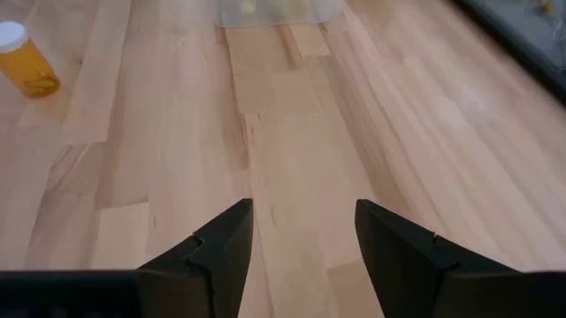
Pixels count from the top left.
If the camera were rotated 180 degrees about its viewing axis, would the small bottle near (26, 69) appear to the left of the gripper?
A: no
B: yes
A
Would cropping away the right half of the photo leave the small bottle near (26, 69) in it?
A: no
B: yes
B
